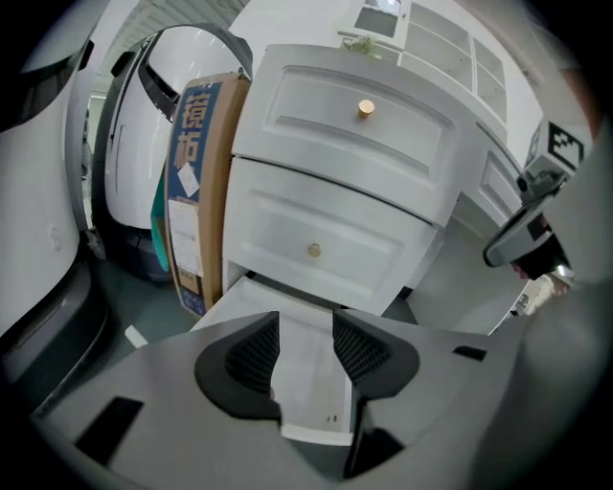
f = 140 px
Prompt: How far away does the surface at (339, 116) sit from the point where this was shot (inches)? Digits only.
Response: 6.4

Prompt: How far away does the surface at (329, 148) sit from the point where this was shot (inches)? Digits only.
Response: 7.2

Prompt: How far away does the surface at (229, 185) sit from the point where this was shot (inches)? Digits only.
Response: 9.4

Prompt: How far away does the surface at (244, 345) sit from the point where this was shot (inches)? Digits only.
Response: 2.5

